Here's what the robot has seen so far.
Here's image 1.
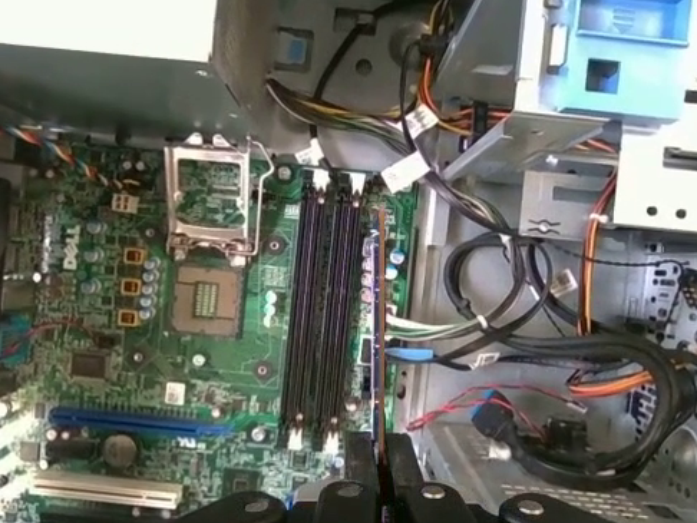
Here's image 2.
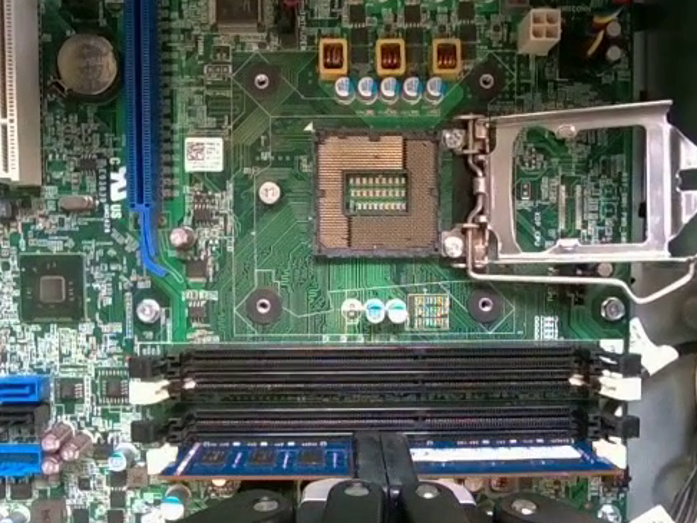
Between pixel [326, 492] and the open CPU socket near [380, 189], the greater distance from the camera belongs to the open CPU socket near [380, 189].
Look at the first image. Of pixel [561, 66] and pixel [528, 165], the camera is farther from pixel [528, 165].
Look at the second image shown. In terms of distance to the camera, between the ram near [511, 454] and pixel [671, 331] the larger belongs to pixel [671, 331].
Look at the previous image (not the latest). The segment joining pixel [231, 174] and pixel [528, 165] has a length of 168 mm.
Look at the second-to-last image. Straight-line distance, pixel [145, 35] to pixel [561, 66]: 142 mm.
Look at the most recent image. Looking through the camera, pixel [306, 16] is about 190 mm away.
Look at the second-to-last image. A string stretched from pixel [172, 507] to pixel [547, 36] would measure 308 mm.
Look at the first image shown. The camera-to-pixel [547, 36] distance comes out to 193 mm.
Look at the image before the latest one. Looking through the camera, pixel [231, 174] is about 339 mm away.
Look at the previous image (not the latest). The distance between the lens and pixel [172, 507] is 325 mm.
